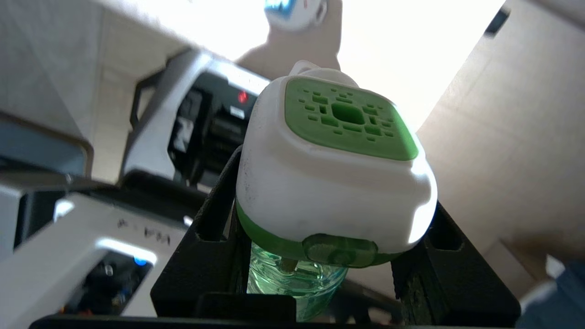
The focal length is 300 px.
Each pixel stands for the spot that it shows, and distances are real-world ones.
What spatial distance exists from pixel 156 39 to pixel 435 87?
1.021 metres

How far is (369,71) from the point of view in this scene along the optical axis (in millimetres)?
302

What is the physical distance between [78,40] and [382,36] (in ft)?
3.841

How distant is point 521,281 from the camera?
1153 millimetres

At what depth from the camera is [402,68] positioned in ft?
0.982

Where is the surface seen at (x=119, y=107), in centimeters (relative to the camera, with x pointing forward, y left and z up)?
(114.7, 68.1, 22.6)

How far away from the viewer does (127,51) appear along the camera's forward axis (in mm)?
1048

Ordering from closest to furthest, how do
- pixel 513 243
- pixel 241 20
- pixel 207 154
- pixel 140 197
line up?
pixel 241 20 < pixel 140 197 < pixel 207 154 < pixel 513 243

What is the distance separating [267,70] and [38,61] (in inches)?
48.12

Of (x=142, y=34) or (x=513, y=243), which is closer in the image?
(x=142, y=34)

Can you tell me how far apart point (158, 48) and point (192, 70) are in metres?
0.348

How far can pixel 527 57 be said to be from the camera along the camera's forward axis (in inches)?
37.44

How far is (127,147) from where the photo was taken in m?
0.940

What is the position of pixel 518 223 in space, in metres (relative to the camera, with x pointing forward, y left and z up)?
(1.293, -0.983, -0.255)

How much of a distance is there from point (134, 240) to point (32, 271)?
87mm

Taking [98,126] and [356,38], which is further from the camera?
[98,126]

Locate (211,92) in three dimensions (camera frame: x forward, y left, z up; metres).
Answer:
(0.860, 0.242, 0.214)

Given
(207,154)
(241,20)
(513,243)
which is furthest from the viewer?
(513,243)

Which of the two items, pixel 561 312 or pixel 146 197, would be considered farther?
pixel 561 312

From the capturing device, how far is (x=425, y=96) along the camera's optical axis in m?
0.309

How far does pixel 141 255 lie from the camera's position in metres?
0.315

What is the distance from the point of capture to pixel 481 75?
0.989 meters

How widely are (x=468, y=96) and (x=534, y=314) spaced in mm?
783
